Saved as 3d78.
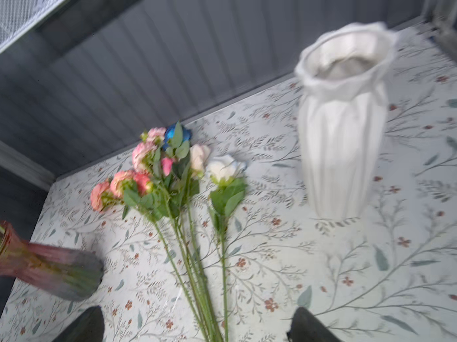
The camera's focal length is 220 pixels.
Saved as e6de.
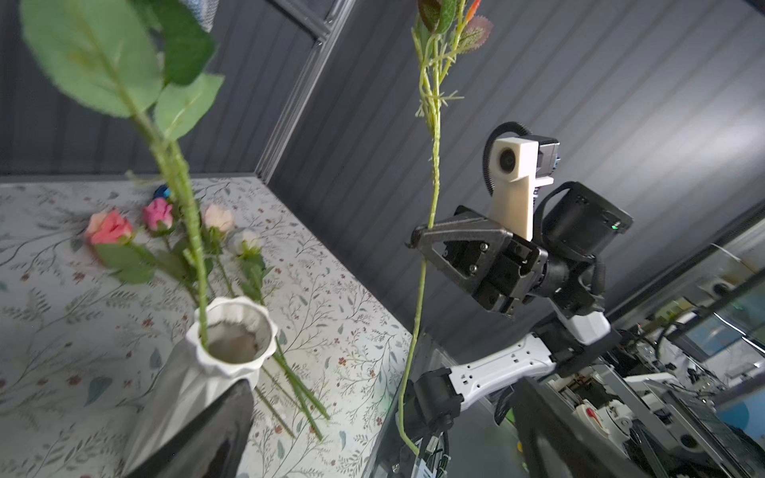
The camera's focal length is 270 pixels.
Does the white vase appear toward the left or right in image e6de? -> Left
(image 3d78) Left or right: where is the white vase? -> Right
